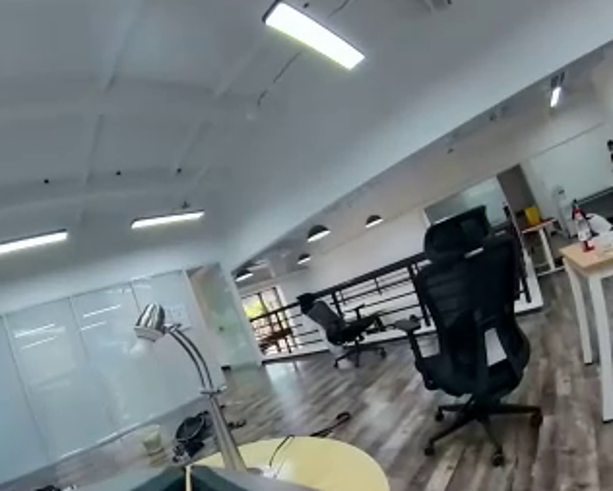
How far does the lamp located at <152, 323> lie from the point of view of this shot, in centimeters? Looking through the camera, the lamp located at <152, 323> is about 46.0 centimeters away.
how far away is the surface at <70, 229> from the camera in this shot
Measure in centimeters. From the viewpoint of this photo, the surface at <70, 229> is 388.4 centimeters away.
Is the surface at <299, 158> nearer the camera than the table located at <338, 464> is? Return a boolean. false
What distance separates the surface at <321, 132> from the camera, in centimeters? In this image, the depth of the surface at <321, 132> is roughly 441.2 centimeters.
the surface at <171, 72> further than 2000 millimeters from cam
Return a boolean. true
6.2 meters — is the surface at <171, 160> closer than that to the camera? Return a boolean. true
